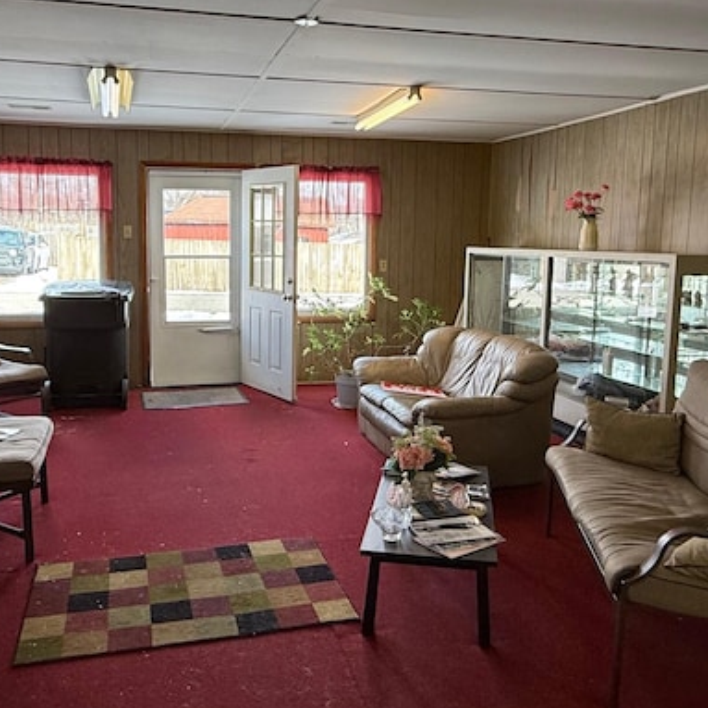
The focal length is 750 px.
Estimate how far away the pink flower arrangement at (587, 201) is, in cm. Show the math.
Edge pixels: (565, 201), (605, 201)
Real size ≈ 27.1 cm
Size in the image = 605 − 565 = 40 px
Distance = focal length × real size / size in the image = 750 × 27.1 / 40 = 508.1 cm
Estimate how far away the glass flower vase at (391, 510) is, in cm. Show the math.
Edge pixels: (397, 481), (386, 542)
Real size ≈ 22.8 cm
Size in the image = √((397 − 386)² + (542 − 481)²) = 62 px
Distance = focal length × real size / size in the image = 750 × 22.8 / 62 = 275.8 cm
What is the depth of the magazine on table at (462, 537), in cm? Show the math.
Edge pixels: (415, 542), (498, 533)
Real size ≈ 29.6 cm
Size in the image = √((498 − 415)² + (542 − 533)²) = 83 px
Distance = focal length × real size / size in the image = 750 × 29.6 / 83 = 267.5 cm
